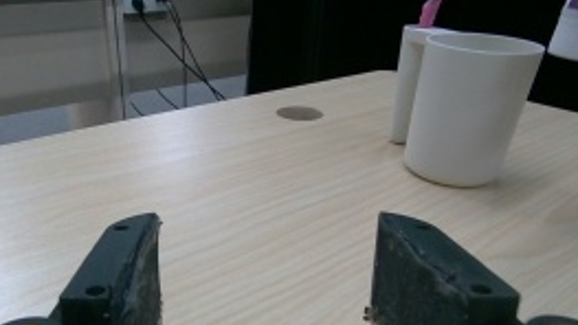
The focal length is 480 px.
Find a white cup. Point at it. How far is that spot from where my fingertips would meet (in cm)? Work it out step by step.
Where the fingertips would meet: pixel (270, 246), depth ≈ 11.4 cm
White cup: pixel (478, 69), depth ≈ 30.4 cm
Ahead = object depth - fingertip depth = 30.4 - 11.4 = 19.0 cm
Right of the fingertips ≈ 14.9 cm
Down from the fingertips ≈ -10.1 cm
Straight-line distance = √(ahead² + right² + down²) = √(19.0² + 14.9² + (-10.1)²) = 26.2 cm
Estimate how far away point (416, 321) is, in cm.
8.5
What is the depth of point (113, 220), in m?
0.304
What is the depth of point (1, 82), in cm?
143.4
